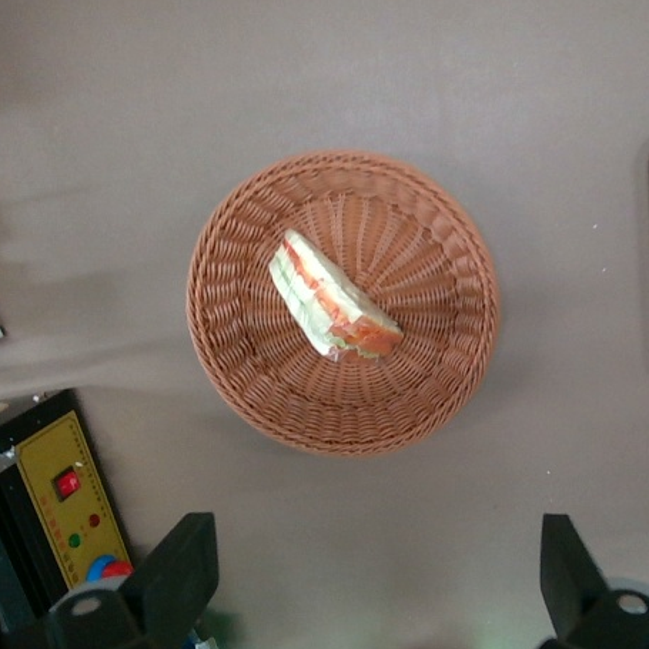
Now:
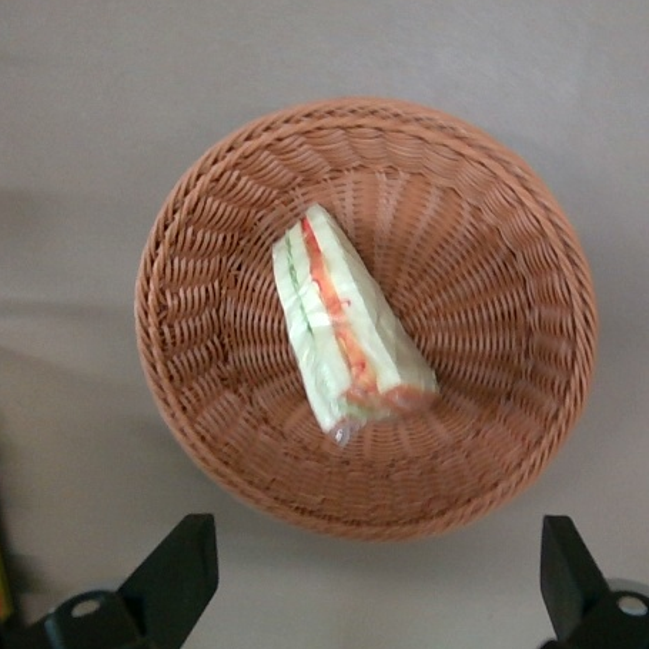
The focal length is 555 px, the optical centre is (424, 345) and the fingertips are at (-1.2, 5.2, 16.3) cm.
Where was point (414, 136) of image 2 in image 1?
[338, 168]
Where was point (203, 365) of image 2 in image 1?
[240, 358]
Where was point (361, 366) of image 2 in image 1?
[337, 311]
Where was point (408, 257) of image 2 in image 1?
[359, 249]
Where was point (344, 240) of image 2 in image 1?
[313, 247]
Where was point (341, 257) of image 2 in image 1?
[312, 255]
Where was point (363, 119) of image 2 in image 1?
[304, 166]
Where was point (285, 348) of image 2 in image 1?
[293, 334]
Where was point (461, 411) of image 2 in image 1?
[423, 347]
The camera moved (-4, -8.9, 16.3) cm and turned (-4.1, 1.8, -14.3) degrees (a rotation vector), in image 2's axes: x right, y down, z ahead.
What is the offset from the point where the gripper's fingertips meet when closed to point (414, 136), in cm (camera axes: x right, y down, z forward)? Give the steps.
Match in image 1: (338, 168)
Lens distortion: small
With the camera's turn undone = (338, 168) rotated by (4.1, -1.8, 14.3) degrees = (371, 104)
Parallax in x = 371 − 414 = -43 px
Pixels from centre = 371 − 424 = -53 px
Depth = (focal length × move right − pixels from centre × move ahead) ÷ parallax = (555 × (-4) − (-53) × 16.3) ÷ (-43) = (-2220 − (-863.9)) ÷ (-43) = -1356.1 ÷ (-43) = 31.5 cm
Right of the camera = (x − centre x) × depth ÷ focal length = (414 − 424) × 31.5 ÷ 555 = -0.6 cm
Down from the camera = (y − centre y) × depth ÷ focal length = (136 − 345) × 31.5 ÷ 555 = -11.9 cm
From the fingertips = (right, down, depth) − fingertips = (-0.6, -11.9, 31.5) − (-1.2, 5.2, 16.3) = (0.6, -17.1, 15.2) cm
Between the fingers? no
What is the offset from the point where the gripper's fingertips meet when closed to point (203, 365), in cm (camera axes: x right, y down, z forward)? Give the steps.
Match in image 1: (240, 358)
Lens distortion: small
With the camera's turn undone = (240, 358) rotated by (4.1, -1.8, 14.3) degrees = (227, 270)
Parallax in y = 270 − 365 = -95 px
Pixels from centre = 270 − 345 = -75 px
Depth = (focal length × move down − pixels from centre × move ahead) ÷ parallax = (555 × (-8.9) − (-75) × 16.3) ÷ (-95) = (-4939.5 − (-1222.5)) ÷ (-95) = -3717 ÷ (-95) = 39.1 cm
Right of the camera = (x − centre x) × depth ÷ focal length = (203 − 424) × 39.1 ÷ 555 = -15.6 cm
Down from the camera = (y − centre y) × depth ÷ focal length = (365 − 345) × 39.1 ÷ 555 = 1.4 cm
From the fingertips = (right, down, depth) − fingertips = (-15.6, 1.4, 39.1) − (-1.2, 5.2, 16.3) = (-14.4, -3.8, 22.8) cm
Between the fingers? no
